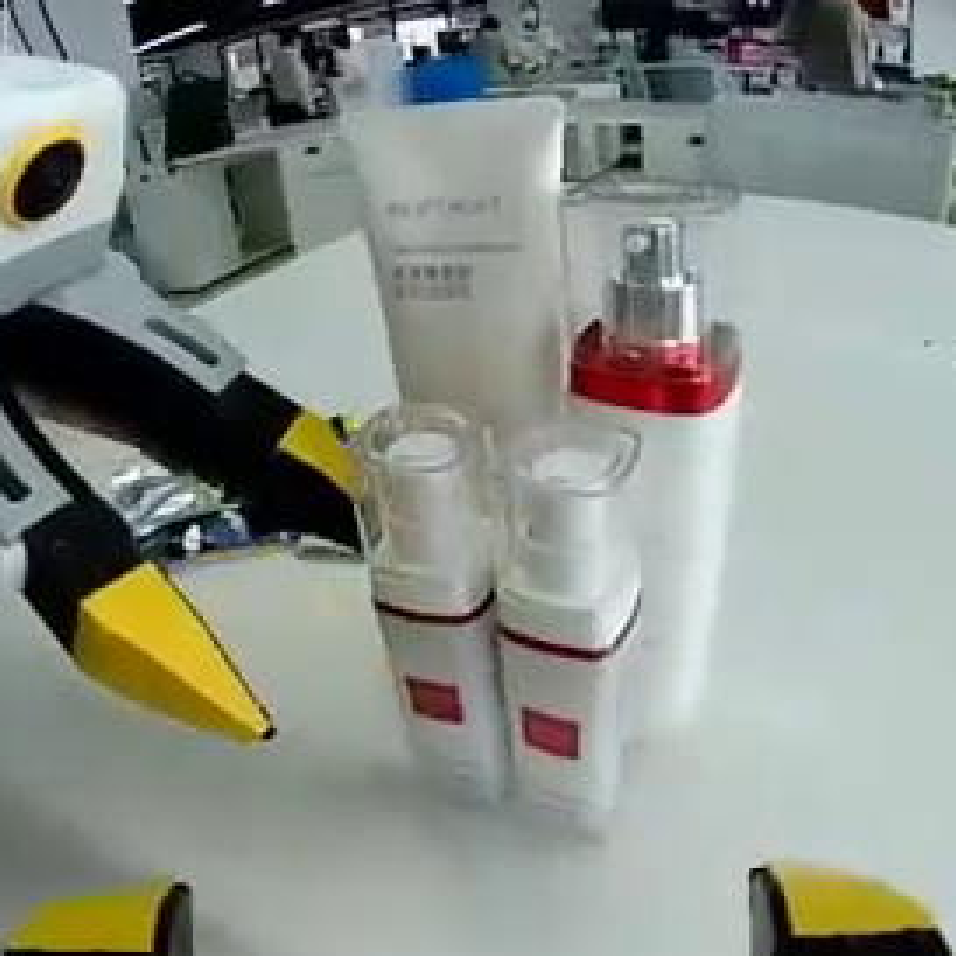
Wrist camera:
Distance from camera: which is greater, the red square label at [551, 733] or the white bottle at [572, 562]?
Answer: The red square label.
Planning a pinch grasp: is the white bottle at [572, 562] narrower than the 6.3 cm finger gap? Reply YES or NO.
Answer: YES.
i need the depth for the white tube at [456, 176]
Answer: Approximately 16.5 cm.
